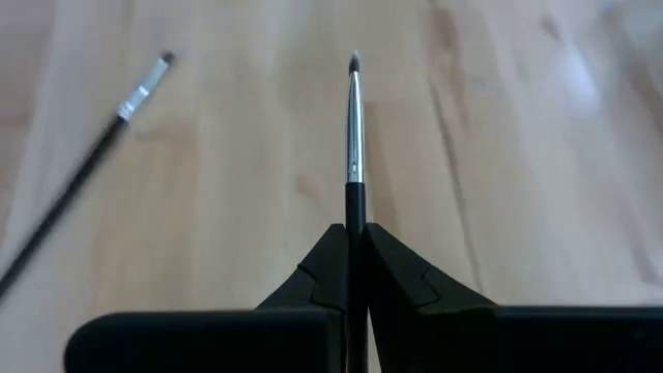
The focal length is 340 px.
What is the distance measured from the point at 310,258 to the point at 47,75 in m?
0.21

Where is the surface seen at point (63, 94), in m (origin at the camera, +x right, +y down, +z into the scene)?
(-0.149, -0.050, 0.187)

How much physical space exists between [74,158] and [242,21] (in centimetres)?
12.2

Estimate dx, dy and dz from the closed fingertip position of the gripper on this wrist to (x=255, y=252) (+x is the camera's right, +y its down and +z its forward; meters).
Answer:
(-0.045, 0.014, 0.049)

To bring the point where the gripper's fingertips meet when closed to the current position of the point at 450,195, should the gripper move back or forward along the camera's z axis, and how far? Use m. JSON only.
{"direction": "forward", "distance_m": 0.059}

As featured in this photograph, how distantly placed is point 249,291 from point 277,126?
3.33 inches

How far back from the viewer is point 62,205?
0.16 meters

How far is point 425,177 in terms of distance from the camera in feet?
0.56

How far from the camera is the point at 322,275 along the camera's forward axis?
7.1cm

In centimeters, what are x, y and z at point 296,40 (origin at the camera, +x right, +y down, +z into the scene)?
(-1.9, -8.5, 20.0)

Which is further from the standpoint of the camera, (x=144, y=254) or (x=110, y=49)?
(x=110, y=49)

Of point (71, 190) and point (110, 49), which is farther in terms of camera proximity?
point (110, 49)

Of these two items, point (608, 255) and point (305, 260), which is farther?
point (608, 255)

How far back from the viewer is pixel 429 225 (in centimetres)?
16.3

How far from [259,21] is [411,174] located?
13.2 centimetres

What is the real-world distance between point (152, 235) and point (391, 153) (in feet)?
0.41

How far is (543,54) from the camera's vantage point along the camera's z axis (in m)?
0.20

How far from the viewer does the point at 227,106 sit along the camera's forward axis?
0.18 m

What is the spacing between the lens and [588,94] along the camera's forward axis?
18.9cm

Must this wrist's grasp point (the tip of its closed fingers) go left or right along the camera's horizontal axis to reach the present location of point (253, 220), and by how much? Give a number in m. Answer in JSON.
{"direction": "left", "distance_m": 0.047}

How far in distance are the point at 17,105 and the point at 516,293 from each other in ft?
0.91

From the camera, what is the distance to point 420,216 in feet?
0.54

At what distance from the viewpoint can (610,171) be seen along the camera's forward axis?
6.81 inches

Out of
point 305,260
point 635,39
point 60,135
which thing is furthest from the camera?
point 635,39

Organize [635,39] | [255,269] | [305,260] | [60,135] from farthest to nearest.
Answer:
[635,39]
[60,135]
[255,269]
[305,260]

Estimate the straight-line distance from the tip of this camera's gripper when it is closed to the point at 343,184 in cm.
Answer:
6.3

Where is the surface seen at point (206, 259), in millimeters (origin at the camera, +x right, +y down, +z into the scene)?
(-57, 36, 157)
